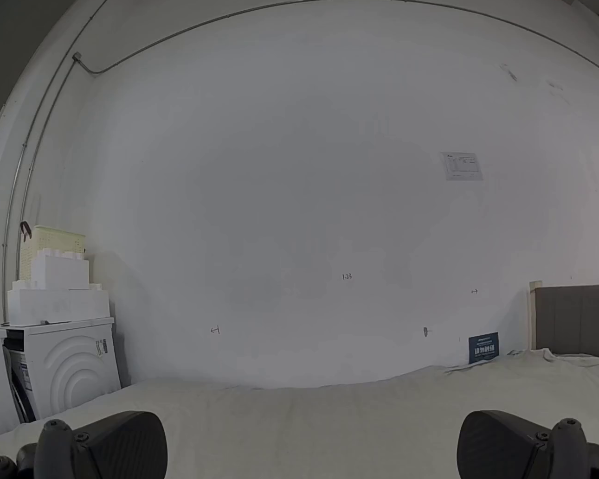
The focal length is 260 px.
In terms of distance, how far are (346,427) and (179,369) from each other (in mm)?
951

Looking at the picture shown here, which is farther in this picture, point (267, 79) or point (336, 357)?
point (267, 79)

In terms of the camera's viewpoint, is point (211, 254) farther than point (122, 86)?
No

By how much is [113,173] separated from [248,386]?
5.218 ft

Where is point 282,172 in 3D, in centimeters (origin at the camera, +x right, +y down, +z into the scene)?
(-8.3, -33.2, 128.2)

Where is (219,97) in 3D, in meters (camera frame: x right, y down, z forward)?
(-0.489, -0.893, 1.453)

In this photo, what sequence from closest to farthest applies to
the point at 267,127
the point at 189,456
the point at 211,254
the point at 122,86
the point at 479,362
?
the point at 189,456
the point at 479,362
the point at 211,254
the point at 267,127
the point at 122,86

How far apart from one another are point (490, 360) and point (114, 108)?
2988 millimetres

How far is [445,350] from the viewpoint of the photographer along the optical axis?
1003mm

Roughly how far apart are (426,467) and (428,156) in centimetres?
130.1

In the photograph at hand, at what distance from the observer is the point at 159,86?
1.58 metres

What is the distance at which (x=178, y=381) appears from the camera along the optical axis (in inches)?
42.81

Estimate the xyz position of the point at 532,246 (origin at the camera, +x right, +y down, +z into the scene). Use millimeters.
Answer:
(1232, -20, 1037)

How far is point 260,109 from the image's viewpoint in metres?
1.39

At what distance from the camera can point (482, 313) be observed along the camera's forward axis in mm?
1014

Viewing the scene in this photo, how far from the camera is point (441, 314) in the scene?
1044 millimetres

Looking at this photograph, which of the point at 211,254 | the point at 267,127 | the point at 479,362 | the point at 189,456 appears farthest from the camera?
the point at 267,127

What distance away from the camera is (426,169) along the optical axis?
1.19 metres

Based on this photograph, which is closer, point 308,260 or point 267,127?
point 308,260

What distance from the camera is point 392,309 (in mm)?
1079

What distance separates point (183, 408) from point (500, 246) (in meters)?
1.58

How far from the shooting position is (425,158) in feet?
3.96

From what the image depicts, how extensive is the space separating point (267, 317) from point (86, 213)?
1491 millimetres
